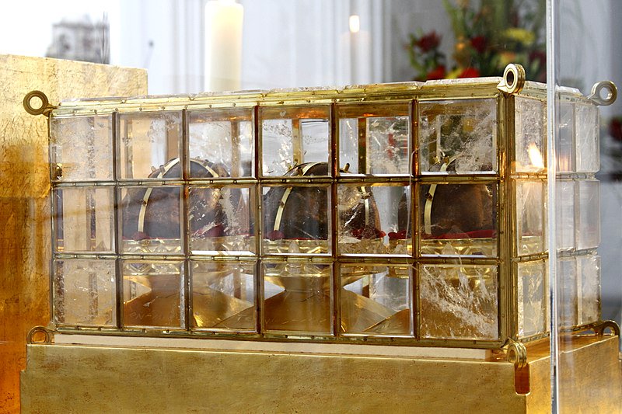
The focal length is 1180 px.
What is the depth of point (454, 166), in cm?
154.0
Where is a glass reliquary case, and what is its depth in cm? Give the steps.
Location: (323, 214)
Edges: (53, 219), (594, 210)
Apparent span = √((594 - 53)² + (219 - 210)²) = 541 px
True span ≈ 73.0 cm
Distance from the camera = focal length × true span / apparent span = 1180 × 73.0 / 541 = 159.2 cm
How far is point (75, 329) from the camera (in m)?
1.69
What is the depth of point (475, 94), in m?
1.54
